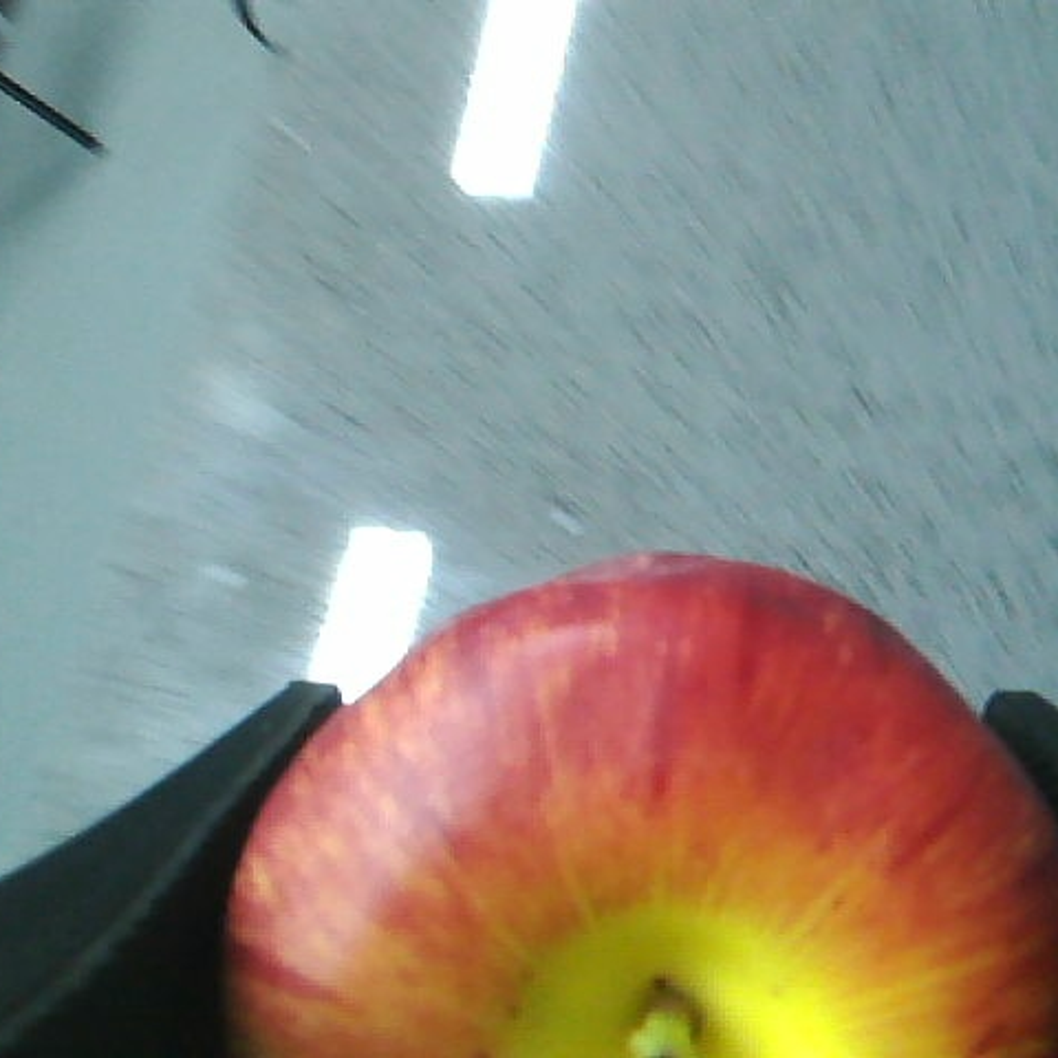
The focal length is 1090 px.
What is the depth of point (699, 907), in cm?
7.9
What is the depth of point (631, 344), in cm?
31.5
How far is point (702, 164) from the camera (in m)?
0.334
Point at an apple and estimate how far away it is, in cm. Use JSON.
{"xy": [664, 810], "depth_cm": 7.8}
